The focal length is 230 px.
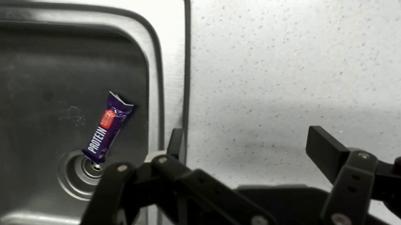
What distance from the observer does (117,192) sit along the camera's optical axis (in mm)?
90

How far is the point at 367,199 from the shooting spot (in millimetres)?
78

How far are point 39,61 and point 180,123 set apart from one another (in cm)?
31.5

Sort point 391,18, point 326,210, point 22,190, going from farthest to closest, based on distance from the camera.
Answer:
point 22,190, point 391,18, point 326,210

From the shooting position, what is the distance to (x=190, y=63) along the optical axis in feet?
0.861

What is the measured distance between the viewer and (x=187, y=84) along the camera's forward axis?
0.269 meters

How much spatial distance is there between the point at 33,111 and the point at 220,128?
1.253ft

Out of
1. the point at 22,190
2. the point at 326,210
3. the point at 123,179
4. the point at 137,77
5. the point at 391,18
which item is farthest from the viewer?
the point at 22,190

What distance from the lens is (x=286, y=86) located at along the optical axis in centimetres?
25.9

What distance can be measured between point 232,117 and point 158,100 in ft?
0.301

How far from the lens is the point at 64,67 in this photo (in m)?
0.410

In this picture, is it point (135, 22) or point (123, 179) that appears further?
point (135, 22)

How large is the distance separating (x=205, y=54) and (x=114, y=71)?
21.4 centimetres

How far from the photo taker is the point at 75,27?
0.914 feet

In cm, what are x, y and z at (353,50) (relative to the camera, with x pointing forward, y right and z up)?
(24.3, 16.0, 6.3)

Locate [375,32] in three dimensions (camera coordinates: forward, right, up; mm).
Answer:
(237, 179, 80)

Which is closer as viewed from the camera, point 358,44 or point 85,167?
point 358,44

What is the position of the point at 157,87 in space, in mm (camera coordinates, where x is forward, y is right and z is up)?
(274, -54, 27)

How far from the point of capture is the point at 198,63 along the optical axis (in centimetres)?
26.2

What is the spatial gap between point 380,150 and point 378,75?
0.293 ft

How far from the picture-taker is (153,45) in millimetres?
262

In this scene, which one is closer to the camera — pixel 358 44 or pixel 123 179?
pixel 123 179

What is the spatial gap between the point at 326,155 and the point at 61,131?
0.468 m
